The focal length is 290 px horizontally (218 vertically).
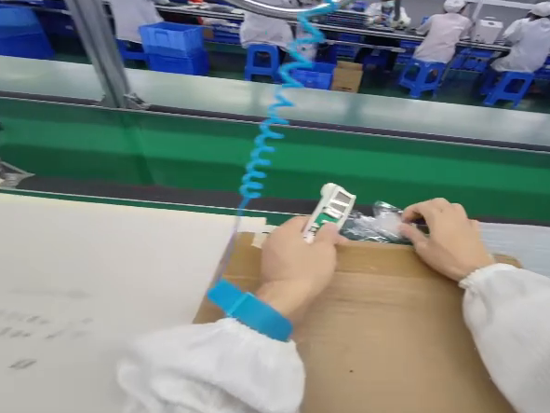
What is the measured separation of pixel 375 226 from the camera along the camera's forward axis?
39.0cm

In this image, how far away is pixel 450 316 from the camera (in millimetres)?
290

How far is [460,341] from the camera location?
273mm

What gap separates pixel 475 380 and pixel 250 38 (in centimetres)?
372.0

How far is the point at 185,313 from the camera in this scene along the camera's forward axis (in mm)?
311

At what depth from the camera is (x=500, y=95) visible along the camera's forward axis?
2866mm

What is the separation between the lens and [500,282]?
24.7 cm

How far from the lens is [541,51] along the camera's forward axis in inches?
90.23

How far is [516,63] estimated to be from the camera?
8.523ft

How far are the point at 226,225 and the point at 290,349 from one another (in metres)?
0.21

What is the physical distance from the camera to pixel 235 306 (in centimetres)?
23.8

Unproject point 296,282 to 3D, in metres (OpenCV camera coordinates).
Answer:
(0.018, 0.077, 0.242)

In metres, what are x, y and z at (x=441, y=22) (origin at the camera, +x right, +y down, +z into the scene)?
(1.664, -2.443, 2.393)

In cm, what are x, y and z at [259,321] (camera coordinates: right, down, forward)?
(-0.9, 10.6, 22.9)
